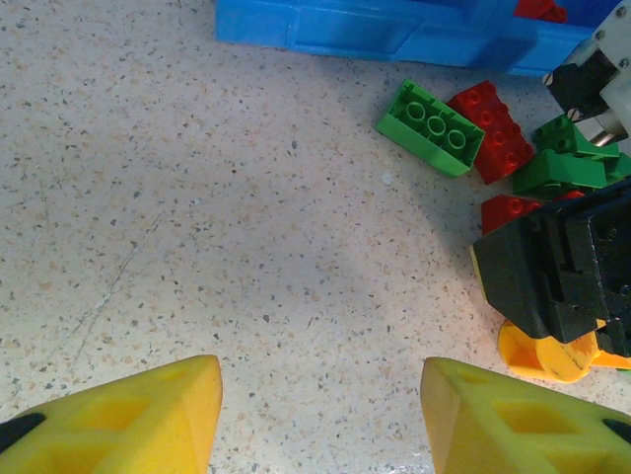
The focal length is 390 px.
1. does point (x=70, y=422) sit closer to the lens than point (x=140, y=204) does
(Y/N)
Y
2. please estimate depth for point (x=315, y=365)
Answer in mm. Leave out the unit.
212
3. What's the camera's distance to point (x=161, y=167) in mm? Leave out the unit.
213
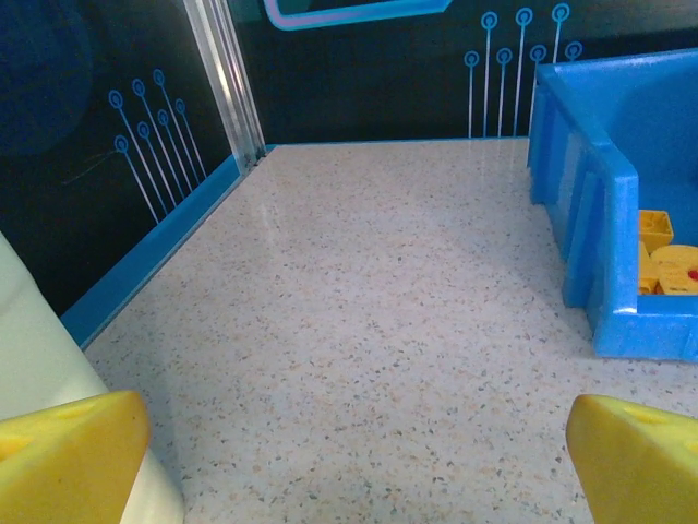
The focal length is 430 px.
4. does point (x=215, y=109) sit closer to the lens than point (x=194, y=497) does
(Y/N)
N
5. please estimate depth for point (x=360, y=476)
Answer in mm. Leave out the unit.
217
6. What's the camera's distance to point (x=581, y=305) in mm? Leave out the unit.
276
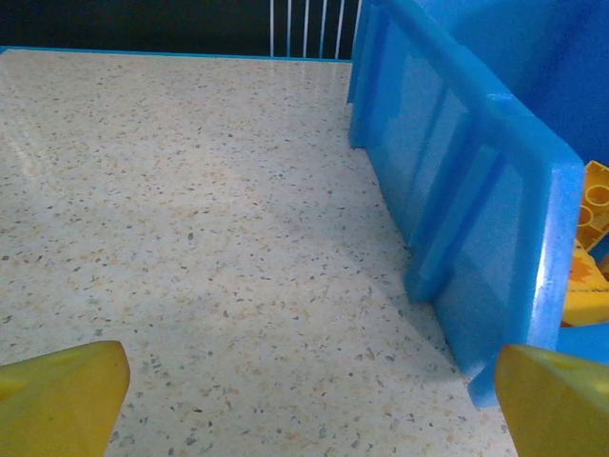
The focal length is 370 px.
7. does point (x=59, y=286) sit closer to the lens than point (x=546, y=64) does
(Y/N)
Y
8. please estimate depth for point (x=78, y=133)
Answer in mm. Leave out the unit.
281
9. What's the camera's distance to point (x=404, y=379) in mm? Leave out the unit.
170
